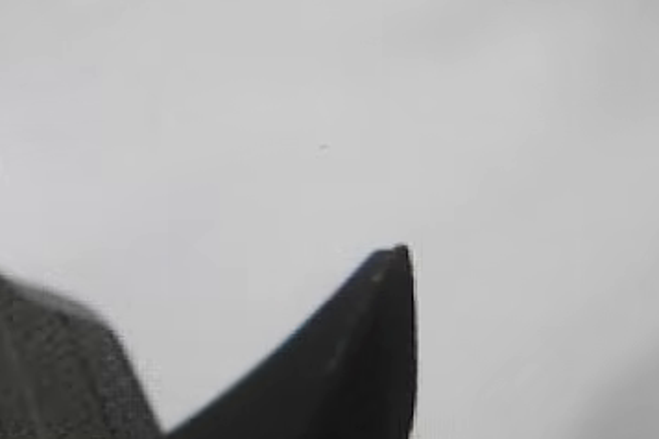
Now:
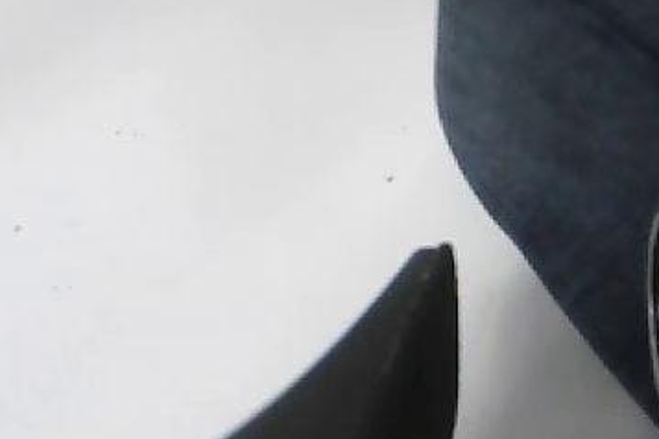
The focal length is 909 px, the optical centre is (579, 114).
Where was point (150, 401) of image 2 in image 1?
[517, 210]
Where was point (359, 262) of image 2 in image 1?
[646, 160]
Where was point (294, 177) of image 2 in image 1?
[611, 107]
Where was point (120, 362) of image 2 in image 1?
[502, 187]
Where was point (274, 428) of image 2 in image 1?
on the gripper
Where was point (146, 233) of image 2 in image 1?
[521, 123]
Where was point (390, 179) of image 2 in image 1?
out of view
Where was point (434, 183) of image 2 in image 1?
out of view
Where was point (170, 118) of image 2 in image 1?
[540, 63]
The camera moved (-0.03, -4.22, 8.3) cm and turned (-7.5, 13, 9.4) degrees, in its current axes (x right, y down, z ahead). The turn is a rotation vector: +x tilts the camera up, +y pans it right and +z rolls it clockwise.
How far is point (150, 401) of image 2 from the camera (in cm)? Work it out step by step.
Match in image 1: (517, 210)
Lens distortion: small
With the camera's turn undone = (517, 210) rotated by (7.5, -13, -9.4) degrees = (312, 119)
Parallax in y = 119 − 401 = -282 px
Pixels from centre = 119 − 114 = 5 px
Depth = (focal length × move down − pixels from centre × move ahead) / parallax = (909 × (-4.22) − 5 × 8.3) / (-282) = (-3835.98 − 41.5) / (-282) = -3877.48 / (-282) = 13.7 cm
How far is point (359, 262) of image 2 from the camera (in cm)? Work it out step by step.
Match in image 1: (646, 160)
Lens distortion: small
With the camera's turn undone = (646, 160) rotated by (7.5, -13, -9.4) degrees = (436, 46)
Parallax in y = 46 − 262 = -216 px
Pixels from centre = 46 − 114 = -68 px
Depth = (focal length × move down − pixels from centre × move ahead) / parallax = (909 × (-4.22) − (-68) × 8.3) / (-216) = (-3835.98 − (-564.4)) / (-216) = -3271.58 / (-216) = 15.1 cm
